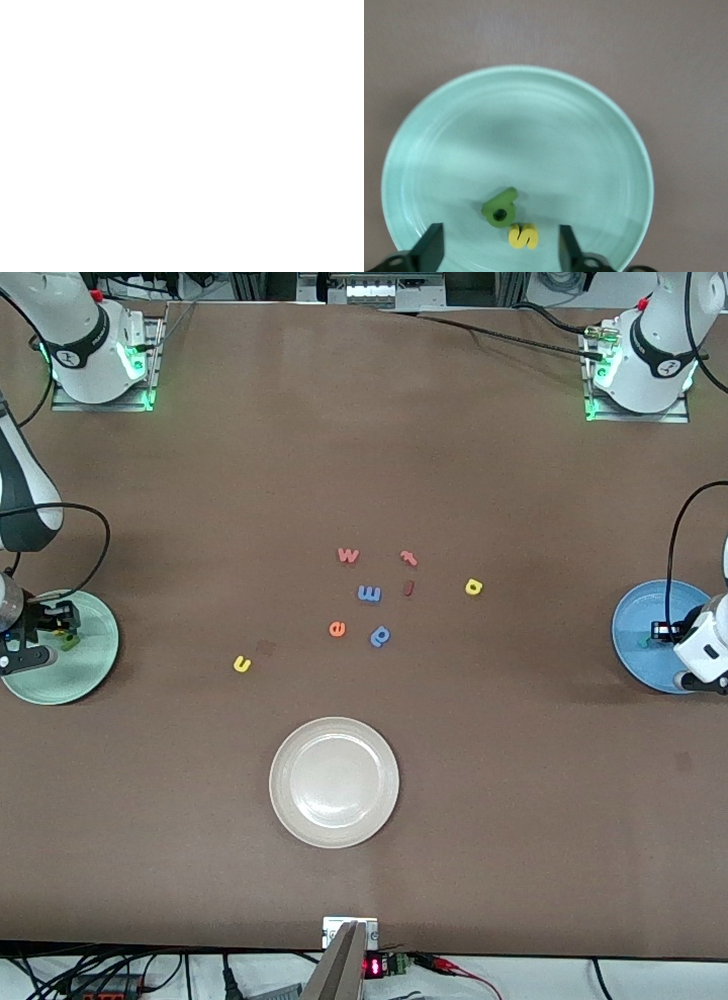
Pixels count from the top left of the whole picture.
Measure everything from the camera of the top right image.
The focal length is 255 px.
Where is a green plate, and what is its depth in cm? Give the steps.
Pixel: (570, 136)
Endpoints: (381, 182), (653, 182)
Apparent span = 653 - 381 = 272 px
Real span ≈ 19.4 cm
Distance = focal length * real span / apparent span = 255 * 19.4 / 272 = 18.2 cm
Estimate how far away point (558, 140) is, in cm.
19.7
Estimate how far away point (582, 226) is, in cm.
21.3
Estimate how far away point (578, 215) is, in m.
0.21
